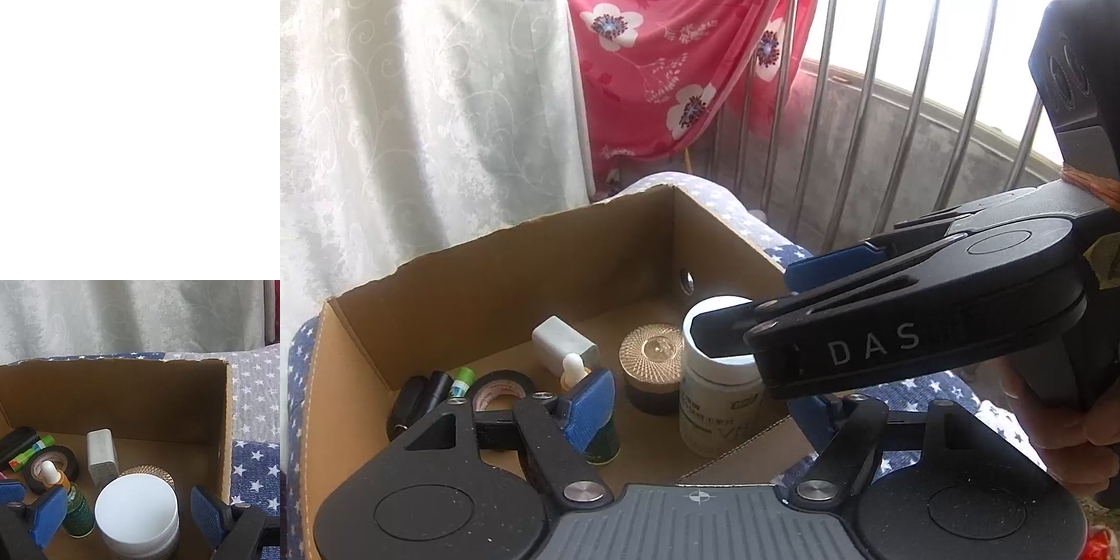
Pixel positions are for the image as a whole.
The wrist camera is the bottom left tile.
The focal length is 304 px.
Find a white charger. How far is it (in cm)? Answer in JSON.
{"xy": [102, 452], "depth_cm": 30.9}
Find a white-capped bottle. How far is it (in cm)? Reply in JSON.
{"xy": [137, 517], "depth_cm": 16.1}
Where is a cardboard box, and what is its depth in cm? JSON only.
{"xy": [108, 385], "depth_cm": 32.8}
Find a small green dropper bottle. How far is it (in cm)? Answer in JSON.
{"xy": [76, 507], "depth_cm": 25.6}
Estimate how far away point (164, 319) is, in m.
1.02
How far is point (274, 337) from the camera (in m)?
1.18
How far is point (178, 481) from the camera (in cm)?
31.5
